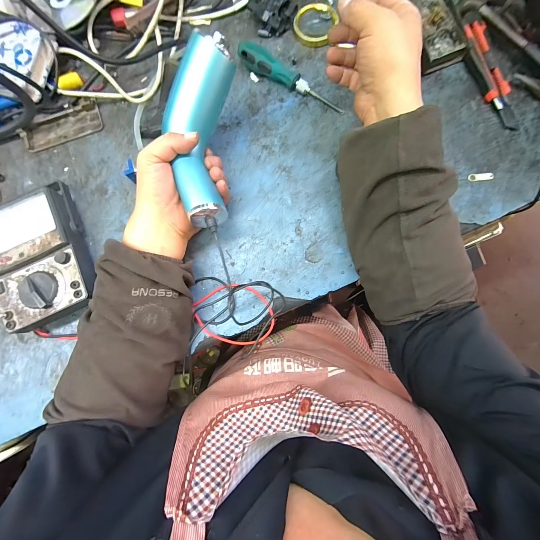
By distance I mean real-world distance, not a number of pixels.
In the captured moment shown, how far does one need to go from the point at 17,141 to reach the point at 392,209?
56.4 centimetres

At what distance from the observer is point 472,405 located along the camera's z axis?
20.6cm

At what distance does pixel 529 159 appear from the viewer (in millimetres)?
362

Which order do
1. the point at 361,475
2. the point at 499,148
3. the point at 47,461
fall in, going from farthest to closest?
the point at 499,148 > the point at 47,461 > the point at 361,475

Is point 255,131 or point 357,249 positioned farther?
point 255,131

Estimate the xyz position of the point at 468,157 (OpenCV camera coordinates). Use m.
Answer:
(0.289, -0.163, 0.365)

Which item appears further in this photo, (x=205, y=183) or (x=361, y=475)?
(x=205, y=183)

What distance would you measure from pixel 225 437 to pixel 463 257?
0.307 metres

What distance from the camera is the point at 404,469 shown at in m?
0.188

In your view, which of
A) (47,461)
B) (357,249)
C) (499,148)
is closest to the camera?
(47,461)

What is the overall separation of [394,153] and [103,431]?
0.399 meters

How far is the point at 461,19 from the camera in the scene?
0.377 meters

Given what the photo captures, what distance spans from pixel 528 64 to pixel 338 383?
0.552m

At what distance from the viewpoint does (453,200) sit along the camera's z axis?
356mm

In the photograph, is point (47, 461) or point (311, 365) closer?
point (47, 461)

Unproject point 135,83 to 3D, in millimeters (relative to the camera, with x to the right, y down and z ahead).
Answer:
(-217, -301, 405)

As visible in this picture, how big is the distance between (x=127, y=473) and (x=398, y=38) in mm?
464

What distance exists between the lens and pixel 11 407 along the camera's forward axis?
339mm

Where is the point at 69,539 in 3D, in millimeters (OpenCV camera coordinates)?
(-133, 178, 166)

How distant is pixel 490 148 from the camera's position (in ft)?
1.197

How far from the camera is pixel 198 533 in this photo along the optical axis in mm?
162

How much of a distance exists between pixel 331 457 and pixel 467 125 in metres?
0.470

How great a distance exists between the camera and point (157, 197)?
28.3 centimetres
